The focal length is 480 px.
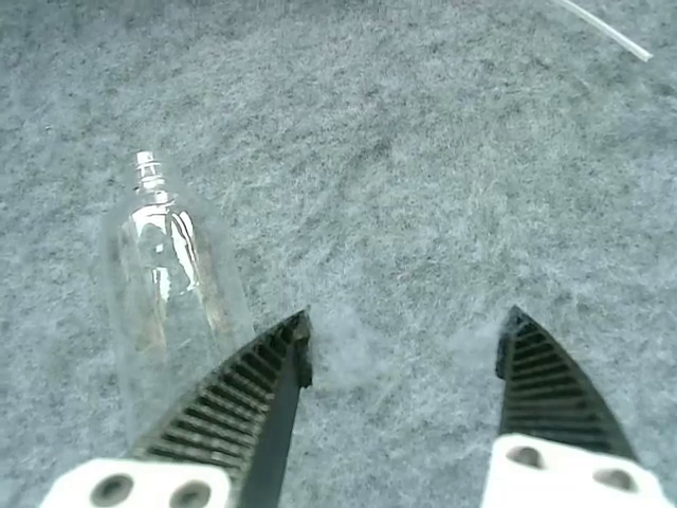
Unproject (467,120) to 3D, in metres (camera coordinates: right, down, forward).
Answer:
(0.052, -0.054, 0.194)

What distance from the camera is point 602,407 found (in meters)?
0.091

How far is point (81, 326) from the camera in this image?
17.6 centimetres

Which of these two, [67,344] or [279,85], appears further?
[279,85]

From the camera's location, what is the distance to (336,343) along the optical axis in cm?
16.7

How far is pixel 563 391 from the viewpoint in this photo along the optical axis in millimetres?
98

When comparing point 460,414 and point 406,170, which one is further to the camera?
point 406,170

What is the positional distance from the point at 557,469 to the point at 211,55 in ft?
0.678

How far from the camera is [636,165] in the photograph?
181mm

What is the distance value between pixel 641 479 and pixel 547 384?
2.9 centimetres

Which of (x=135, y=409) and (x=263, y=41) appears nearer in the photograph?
(x=135, y=409)

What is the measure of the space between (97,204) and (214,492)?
154 mm

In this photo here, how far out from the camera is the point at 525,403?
0.097m

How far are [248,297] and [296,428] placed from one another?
0.049 metres

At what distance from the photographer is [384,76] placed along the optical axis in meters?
0.204

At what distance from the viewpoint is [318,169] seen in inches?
7.50

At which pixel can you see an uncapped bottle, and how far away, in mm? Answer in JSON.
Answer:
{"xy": [169, 286], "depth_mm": 178}

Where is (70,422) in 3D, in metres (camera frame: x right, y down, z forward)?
(-0.092, 0.058, 0.165)
